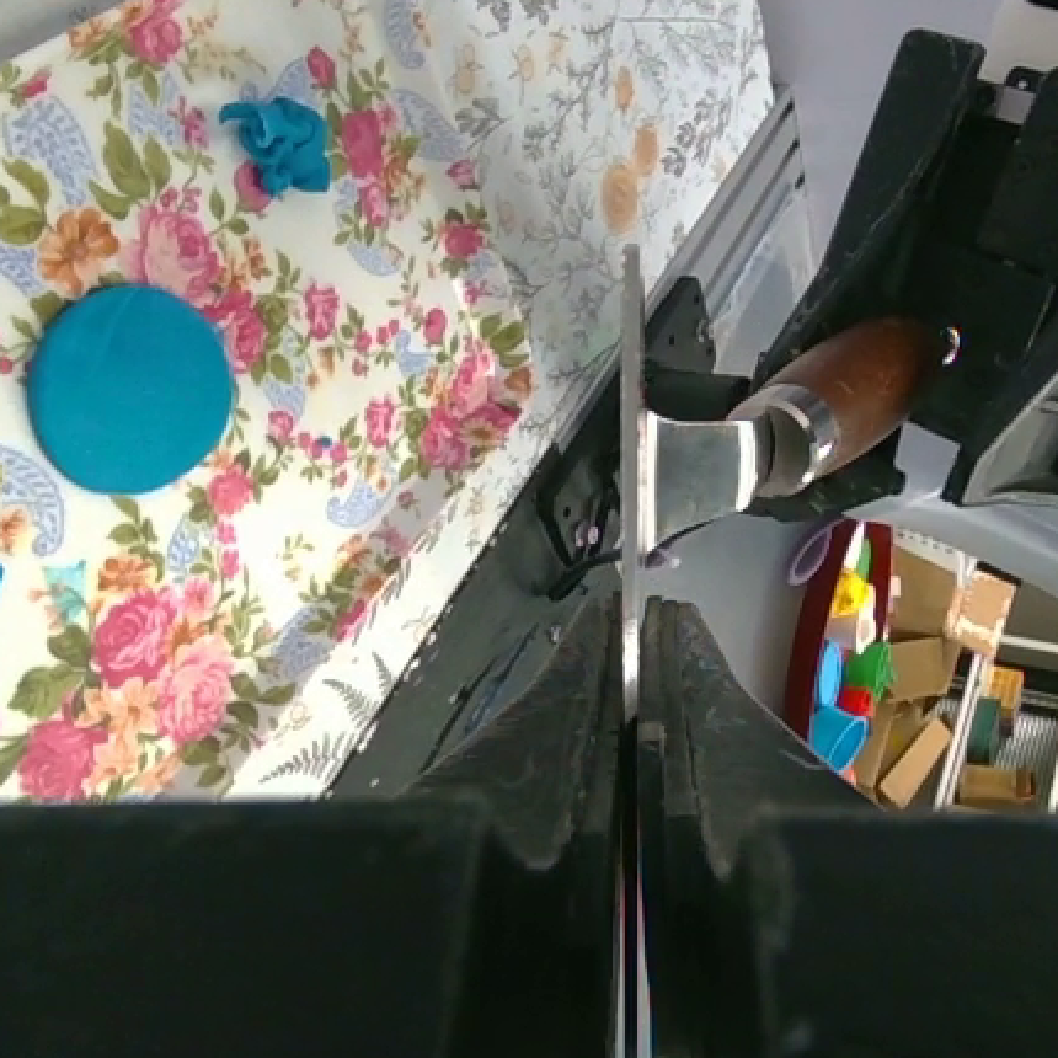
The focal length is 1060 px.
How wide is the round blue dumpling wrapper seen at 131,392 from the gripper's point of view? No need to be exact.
Looks like 6 cm.
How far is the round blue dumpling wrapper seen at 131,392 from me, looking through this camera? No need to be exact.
Close to 31 cm.
